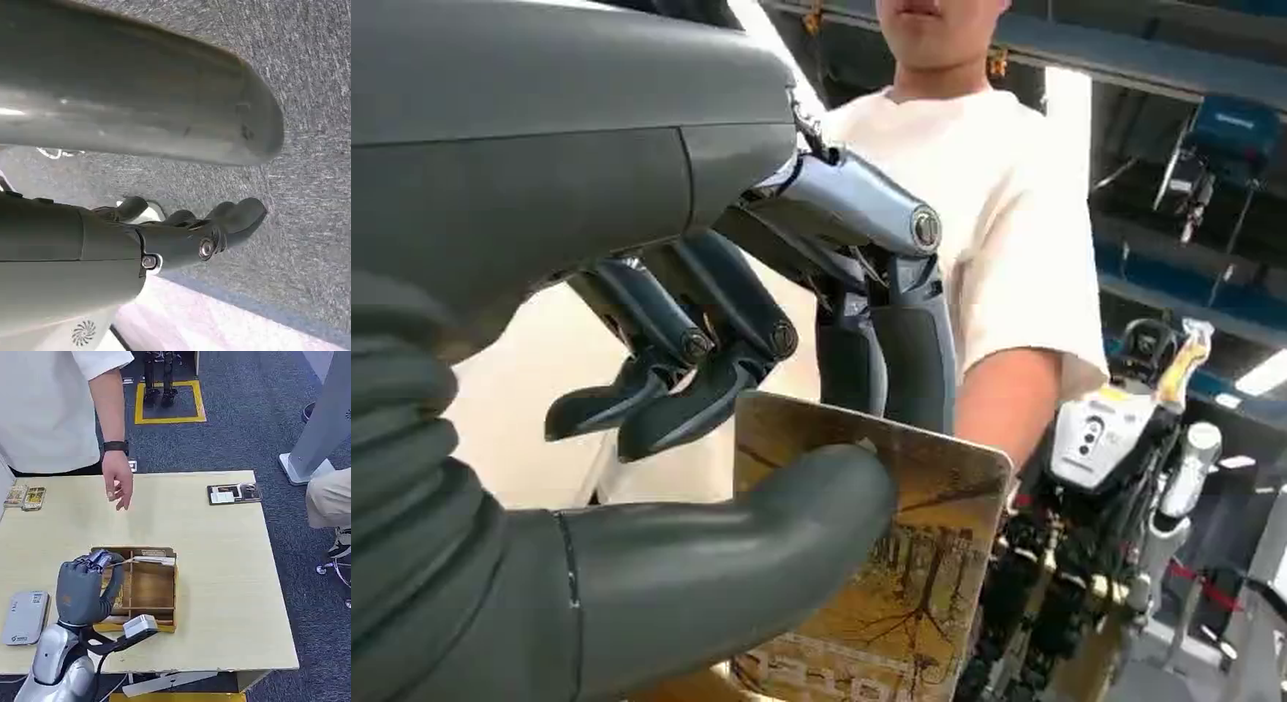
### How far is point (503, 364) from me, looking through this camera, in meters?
0.57 metres.

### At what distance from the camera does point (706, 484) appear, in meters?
0.69 metres.

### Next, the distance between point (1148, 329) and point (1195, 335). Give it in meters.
0.22 metres.

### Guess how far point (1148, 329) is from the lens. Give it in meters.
2.09 metres.

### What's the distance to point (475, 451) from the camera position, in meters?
0.58 metres.

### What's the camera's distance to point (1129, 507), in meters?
1.90 metres.

